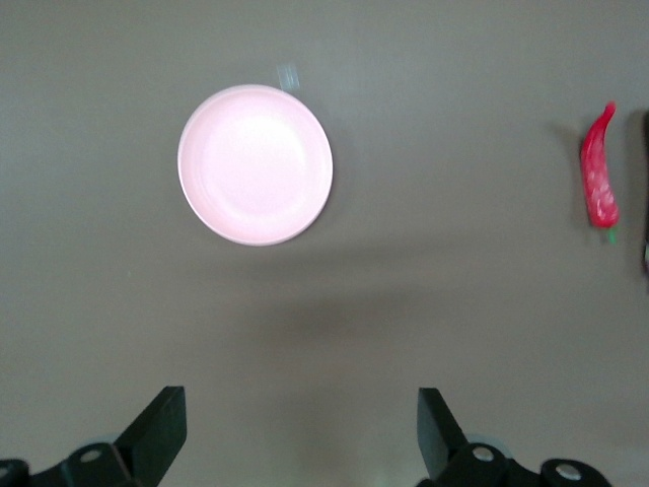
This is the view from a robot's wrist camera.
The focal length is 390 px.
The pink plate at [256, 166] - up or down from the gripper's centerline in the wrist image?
up
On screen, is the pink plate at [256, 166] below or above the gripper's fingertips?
above
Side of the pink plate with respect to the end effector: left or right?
left
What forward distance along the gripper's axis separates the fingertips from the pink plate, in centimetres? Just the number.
36.5
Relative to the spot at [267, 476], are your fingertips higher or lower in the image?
higher
